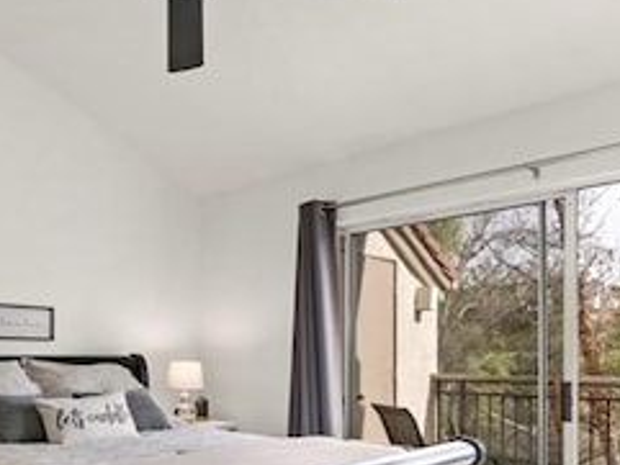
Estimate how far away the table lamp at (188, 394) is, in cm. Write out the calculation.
Opposite edges: (185, 359), (185, 422)
Physical span ≈ 41.8 cm
Apparent span = 422 - 359 = 63 px
Focal length ≈ 690 px
Depth = focal length × physical span / apparent span = 690 × 41.8 / 63 = 457.8 cm
